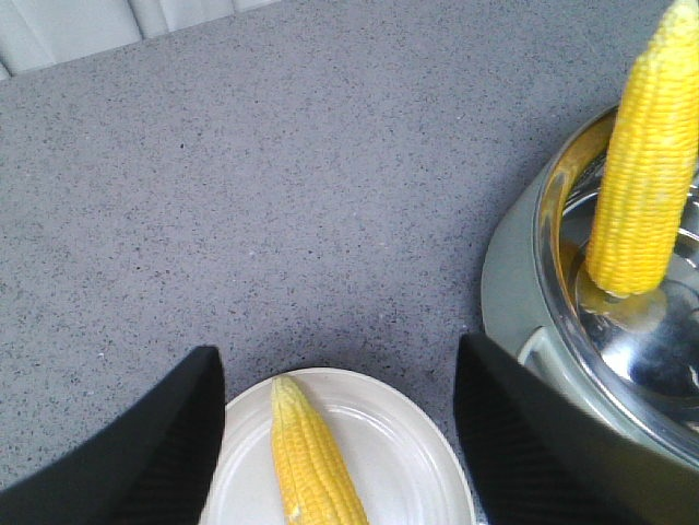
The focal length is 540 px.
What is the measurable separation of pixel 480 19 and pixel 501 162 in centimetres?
16.7

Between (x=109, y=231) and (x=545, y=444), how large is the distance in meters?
0.43

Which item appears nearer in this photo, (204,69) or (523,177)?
(523,177)

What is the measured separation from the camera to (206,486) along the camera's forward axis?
107mm

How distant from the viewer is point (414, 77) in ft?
1.70

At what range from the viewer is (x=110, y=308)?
1.398ft

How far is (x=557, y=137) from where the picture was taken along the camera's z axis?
19.26 inches

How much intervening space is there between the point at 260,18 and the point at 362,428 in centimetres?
40.3

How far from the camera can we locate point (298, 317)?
16.68 inches

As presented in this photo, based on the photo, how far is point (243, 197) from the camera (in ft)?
1.53

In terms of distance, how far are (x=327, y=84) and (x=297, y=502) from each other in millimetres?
358

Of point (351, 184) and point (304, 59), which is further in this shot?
point (304, 59)

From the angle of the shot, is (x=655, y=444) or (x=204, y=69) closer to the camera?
(x=655, y=444)

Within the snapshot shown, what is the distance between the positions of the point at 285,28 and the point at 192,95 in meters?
0.12

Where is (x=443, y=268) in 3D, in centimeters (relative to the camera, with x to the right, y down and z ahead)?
(8.7, 2.4, 44.0)

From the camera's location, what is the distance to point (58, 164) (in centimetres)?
47.6

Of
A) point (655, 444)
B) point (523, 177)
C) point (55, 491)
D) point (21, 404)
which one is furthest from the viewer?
point (523, 177)

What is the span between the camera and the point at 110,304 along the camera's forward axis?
42.7 centimetres

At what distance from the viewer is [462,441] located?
0.385 ft

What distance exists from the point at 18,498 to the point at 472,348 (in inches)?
3.18

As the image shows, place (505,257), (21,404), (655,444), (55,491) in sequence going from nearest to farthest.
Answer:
(55,491) → (655,444) → (505,257) → (21,404)

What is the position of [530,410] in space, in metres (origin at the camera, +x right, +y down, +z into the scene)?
(0.031, 0.028, 0.087)

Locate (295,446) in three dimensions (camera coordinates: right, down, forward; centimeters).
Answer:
(-2.6, 13.2, 34.4)
